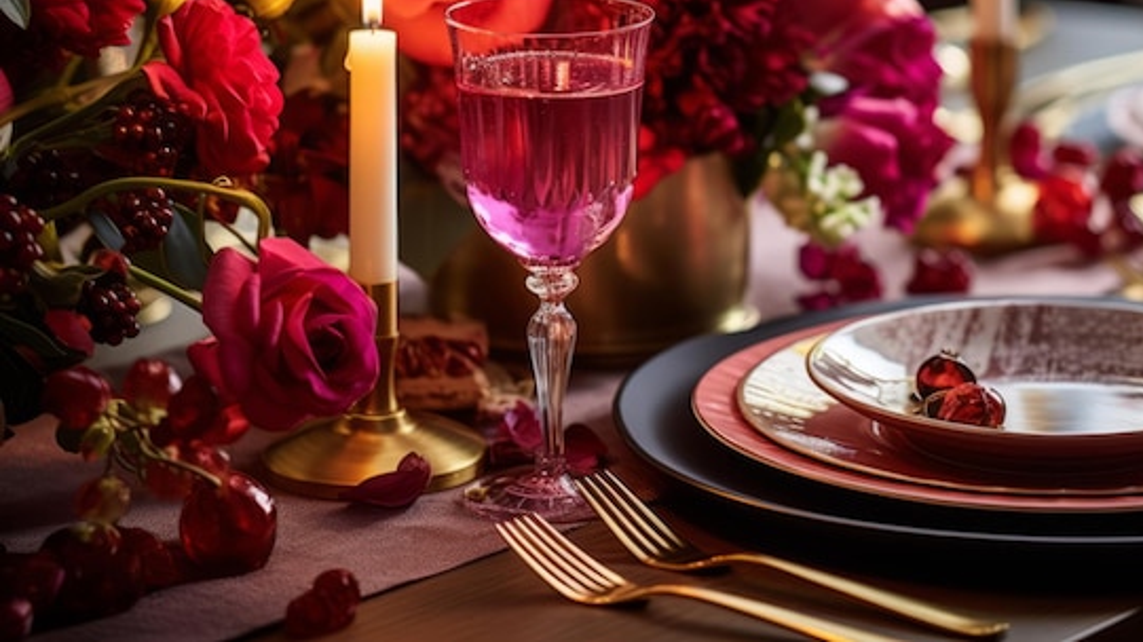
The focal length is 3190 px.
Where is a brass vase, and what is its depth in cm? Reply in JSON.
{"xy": [622, 273], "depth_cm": 132.1}
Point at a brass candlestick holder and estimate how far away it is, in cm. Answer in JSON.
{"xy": [375, 431], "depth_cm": 118.5}
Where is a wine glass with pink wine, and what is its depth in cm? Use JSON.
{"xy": [548, 180], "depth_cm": 112.5}
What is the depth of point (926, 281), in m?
1.41
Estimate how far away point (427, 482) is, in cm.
116.1
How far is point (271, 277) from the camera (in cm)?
107.7
